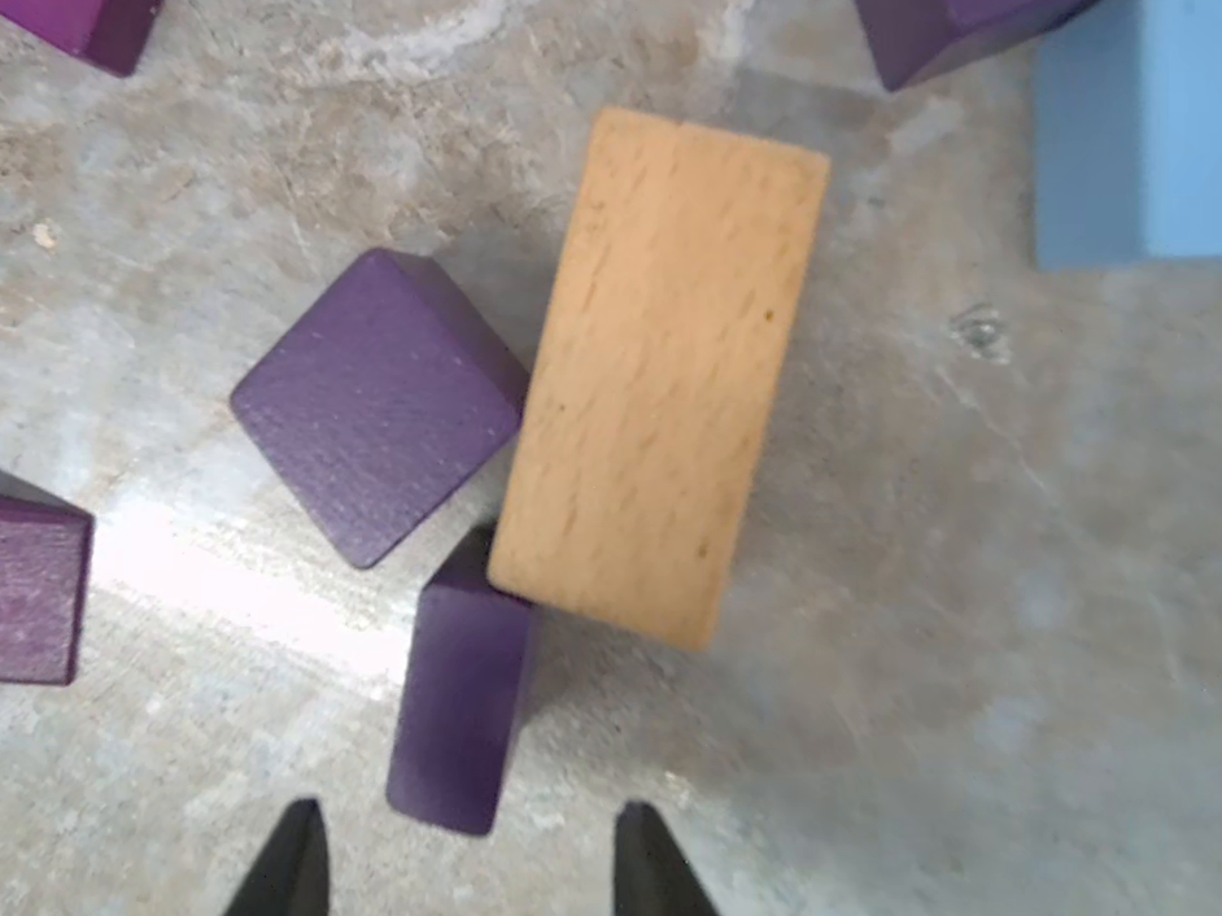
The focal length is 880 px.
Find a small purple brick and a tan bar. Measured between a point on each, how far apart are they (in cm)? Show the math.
Small purple brick: at (458, 692), depth ≈ 13.2 cm
Tan bar: at (659, 380), depth ≈ 12.8 cm
Gap across the image ≈ 5.3 cm
Depth gap = 13.2 - 12.8 = 0.4 cm
Distance = √(gap across the image² + depth gap²) = √(5.3² + 0.4²) = 5.3 cm
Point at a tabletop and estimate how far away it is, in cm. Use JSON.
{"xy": [1191, 653], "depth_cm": 14.7}
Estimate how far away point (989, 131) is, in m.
0.149
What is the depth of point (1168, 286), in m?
0.146
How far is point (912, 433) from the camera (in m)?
0.153
